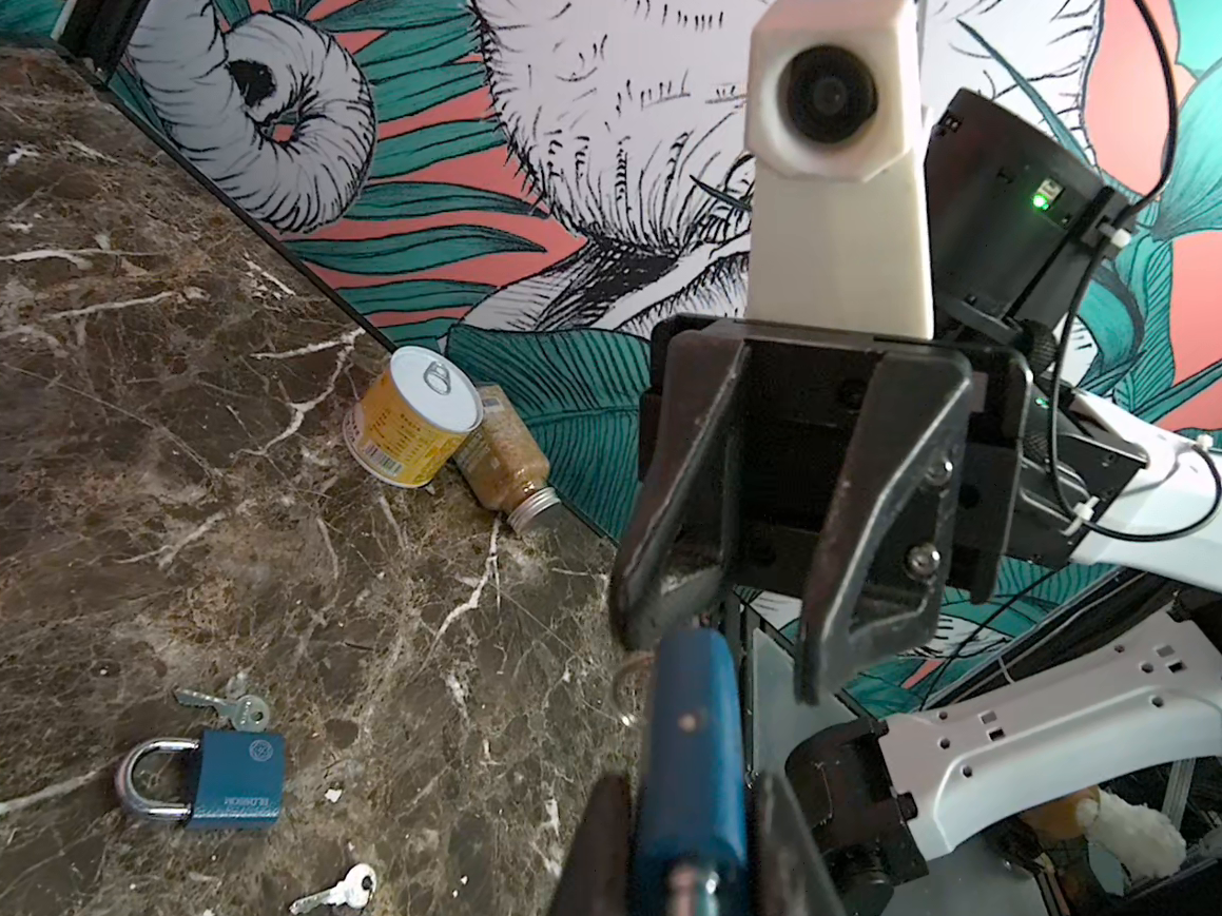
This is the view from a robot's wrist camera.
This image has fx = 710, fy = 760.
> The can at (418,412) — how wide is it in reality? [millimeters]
About 93 millimeters.
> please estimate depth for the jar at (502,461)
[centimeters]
Close to 54.8 centimeters.
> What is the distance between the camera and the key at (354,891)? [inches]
Its depth is about 12.8 inches.
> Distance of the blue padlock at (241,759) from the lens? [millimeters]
Roughly 315 millimeters from the viewpoint.
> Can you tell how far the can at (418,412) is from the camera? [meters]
Roughly 0.481 meters.
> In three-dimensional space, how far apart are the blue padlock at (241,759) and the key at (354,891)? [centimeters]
Around 7.7 centimeters.
